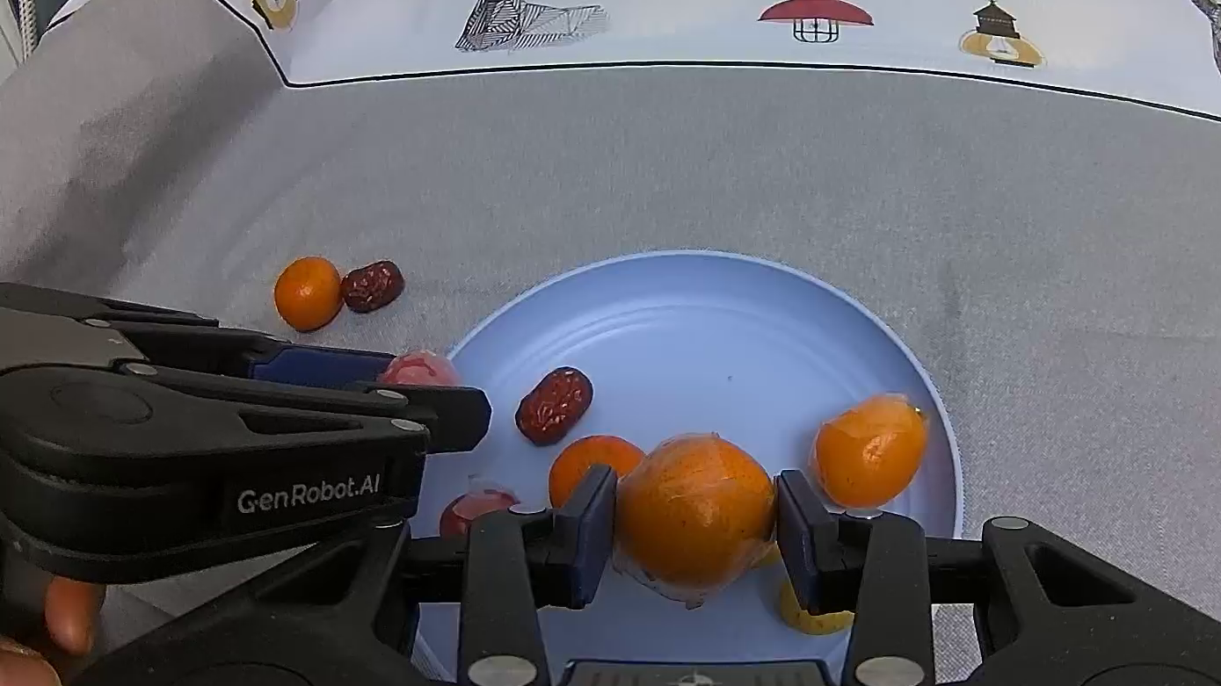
Wedging a spacer between the dark red date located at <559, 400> and the orange located at <867, 451>, should it be placed just left or right of the dark red date in the image?
Answer: right
From the viewpoint of someone standing in front of the camera but facing toward the lens, on which side, left or right, does the dark red date sit relative to the orange located at <867, 451>?
Answer: right
